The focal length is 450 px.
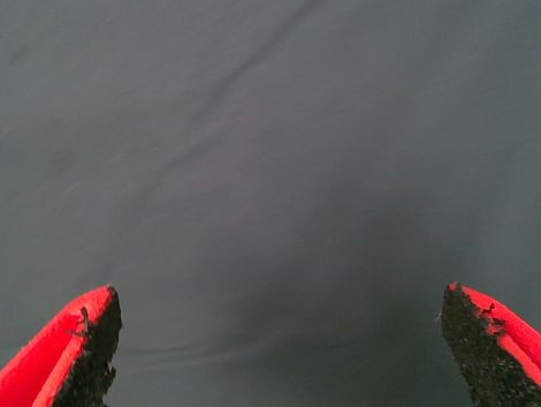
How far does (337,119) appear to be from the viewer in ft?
0.648

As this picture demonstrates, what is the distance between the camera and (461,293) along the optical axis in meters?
0.092

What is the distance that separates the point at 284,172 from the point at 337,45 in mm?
59

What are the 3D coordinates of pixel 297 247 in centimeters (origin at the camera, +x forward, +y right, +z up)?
(20.6, 1.2, -2.0)

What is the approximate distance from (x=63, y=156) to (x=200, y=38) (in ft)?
0.272

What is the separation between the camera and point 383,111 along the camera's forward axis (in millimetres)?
197

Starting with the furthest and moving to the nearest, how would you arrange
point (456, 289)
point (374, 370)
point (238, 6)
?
point (374, 370)
point (238, 6)
point (456, 289)

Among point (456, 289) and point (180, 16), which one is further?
point (180, 16)

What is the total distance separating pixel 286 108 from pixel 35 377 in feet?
0.505

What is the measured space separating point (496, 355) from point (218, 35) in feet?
0.533

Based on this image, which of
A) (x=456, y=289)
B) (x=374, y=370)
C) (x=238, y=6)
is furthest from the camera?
(x=374, y=370)

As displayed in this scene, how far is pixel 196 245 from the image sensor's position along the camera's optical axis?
206 mm

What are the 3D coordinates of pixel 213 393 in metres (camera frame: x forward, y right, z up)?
(0.218, -0.028, -0.093)

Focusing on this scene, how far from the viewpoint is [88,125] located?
7.78 inches

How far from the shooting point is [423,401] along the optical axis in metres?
0.216

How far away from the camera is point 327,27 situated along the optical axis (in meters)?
0.192

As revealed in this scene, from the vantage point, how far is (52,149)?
0.654ft

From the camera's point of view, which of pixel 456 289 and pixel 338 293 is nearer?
pixel 456 289

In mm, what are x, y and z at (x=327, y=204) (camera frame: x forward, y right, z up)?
(203, 25, 0)

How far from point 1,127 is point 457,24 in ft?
0.684

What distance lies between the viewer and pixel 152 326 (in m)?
0.213

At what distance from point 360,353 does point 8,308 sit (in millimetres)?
173
